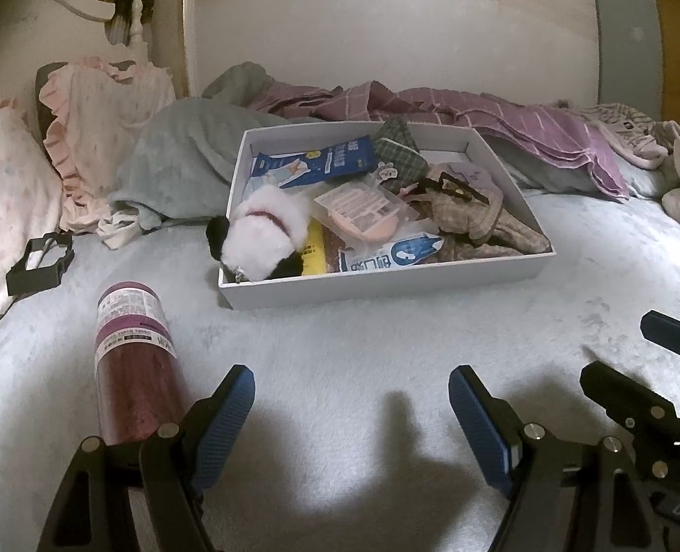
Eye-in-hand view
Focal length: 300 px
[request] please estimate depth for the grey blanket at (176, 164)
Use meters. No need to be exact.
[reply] 0.31
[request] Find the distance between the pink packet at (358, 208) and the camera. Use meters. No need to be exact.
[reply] 0.22
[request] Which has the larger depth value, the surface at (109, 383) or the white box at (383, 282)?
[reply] white box at (383, 282)
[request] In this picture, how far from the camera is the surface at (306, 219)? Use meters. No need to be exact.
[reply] 0.21
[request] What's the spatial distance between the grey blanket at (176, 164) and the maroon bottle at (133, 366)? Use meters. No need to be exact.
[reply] 0.28
